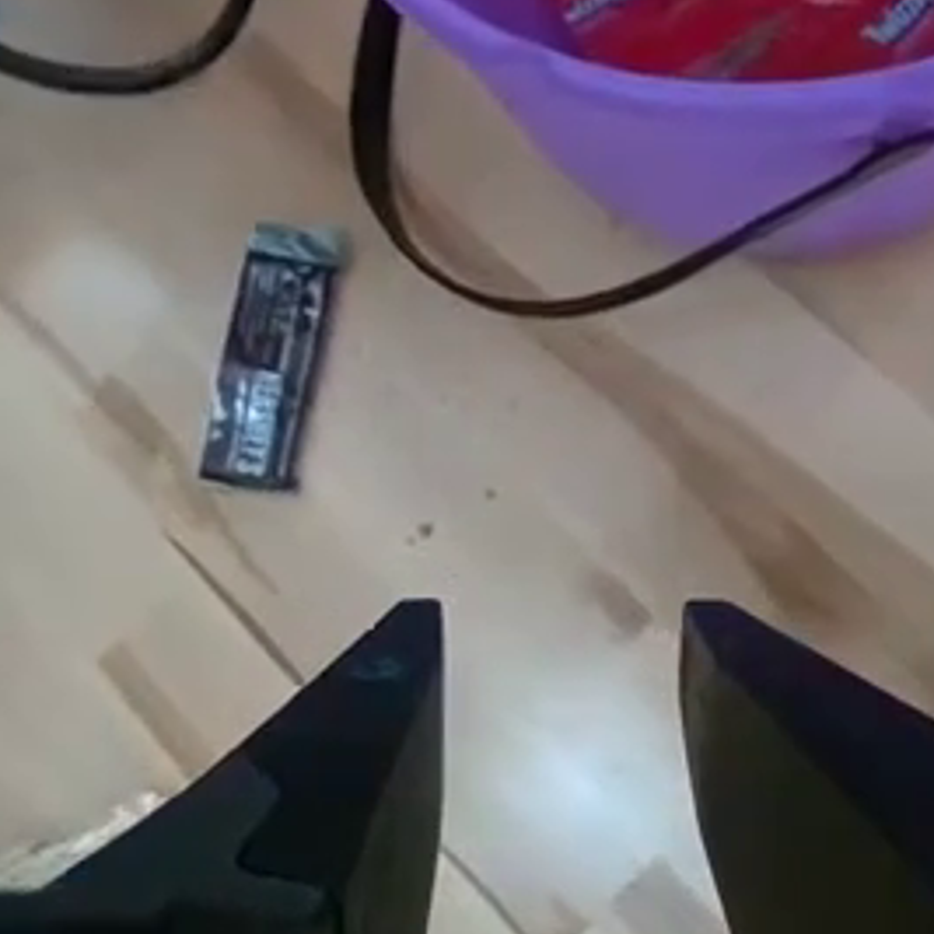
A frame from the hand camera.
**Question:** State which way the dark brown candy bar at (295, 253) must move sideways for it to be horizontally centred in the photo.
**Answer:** Right.

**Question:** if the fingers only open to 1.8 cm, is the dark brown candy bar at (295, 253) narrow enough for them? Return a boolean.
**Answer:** False

